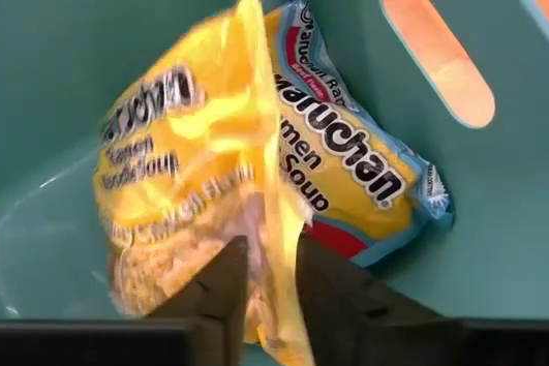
<question>Which way, right or left, should the view swing so the shot moves off the yellow Maruchan ramen packet near 187,155 and onto the yellow wrapper near 271,221?
A: left B: right</question>
<answer>B: right</answer>
<question>If the picture were mirrored top-to-bottom, would the yellow wrapper near 271,221 then sit nearer the top edge than the yellow Maruchan ramen packet near 187,155?
A: no B: yes</question>
<answer>B: yes</answer>
<question>Scanning the image column by column from left to right, which do you reach first, the yellow wrapper near 271,221 or the yellow Maruchan ramen packet near 187,155?
A: the yellow wrapper B: the yellow Maruchan ramen packet</question>
<answer>B: the yellow Maruchan ramen packet</answer>
